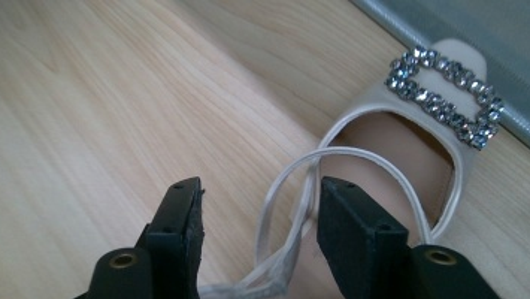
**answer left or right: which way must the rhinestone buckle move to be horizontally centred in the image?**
left

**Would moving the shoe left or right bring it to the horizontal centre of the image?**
left

